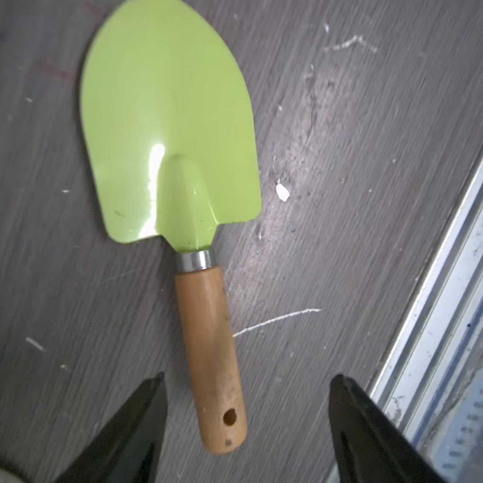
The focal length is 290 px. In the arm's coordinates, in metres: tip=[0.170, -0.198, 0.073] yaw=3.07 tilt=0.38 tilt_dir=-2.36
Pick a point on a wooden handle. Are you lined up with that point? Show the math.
Wooden handle: at (199, 287)
Where the gripper would land: (222, 338)
Gap right in the picture: about -0.010 m
Gap up in the picture: about 0.022 m
Picture right, in the arm's axes = (cos(yaw), sin(yaw)) = (cos(3.07), sin(3.07)) = (-0.997, 0.072)
Picture up, in the arm's axes = (-sin(yaw), cos(yaw)) = (-0.072, -0.997)
Move = gap right * picture right + gap up * picture up = -0.010 * (-0.997, 0.072) + 0.022 * (-0.072, -0.997) = (0.008, -0.023) m
Goal = tip + move = (0.170, -0.198) + (0.008, -0.023) = (0.178, -0.221) m
Distance to move = sqrt(0.008^2 + (-0.023)^2) = 0.024 m
Lined up (within 0.02 m)? 0.024 >= 0.02, so no
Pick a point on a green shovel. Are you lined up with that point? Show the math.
Green shovel: at (165, 97)
Where the gripper would land: (222, 338)
Gap right in the picture: about -0.020 m
Gap up in the picture: about 0.098 m
Picture right, in the arm's axes = (cos(yaw), sin(yaw)) = (cos(3.07), sin(3.07)) = (-0.997, 0.072)
Picture up, in the arm's axes = (-sin(yaw), cos(yaw)) = (-0.072, -0.997)
Move = gap right * picture right + gap up * picture up = -0.020 * (-0.997, 0.072) + 0.098 * (-0.072, -0.997) = (0.013, -0.099) m
Goal = tip + move = (0.170, -0.198) + (0.013, -0.099) = (0.183, -0.297) m
Distance to move = sqrt(0.013^2 + (-0.099)^2) = 0.100 m
Lined up (within 0.02 m)? 0.100 >= 0.02, so no
